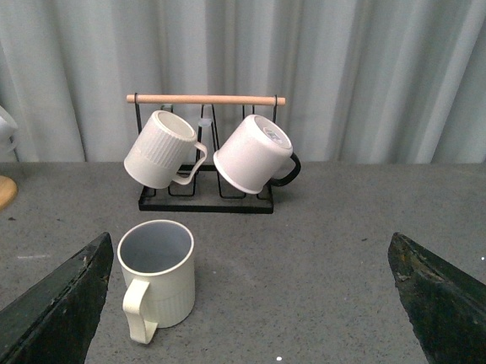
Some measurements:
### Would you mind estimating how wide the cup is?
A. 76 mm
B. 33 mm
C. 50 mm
A. 76 mm

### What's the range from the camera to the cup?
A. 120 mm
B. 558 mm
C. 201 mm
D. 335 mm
D. 335 mm

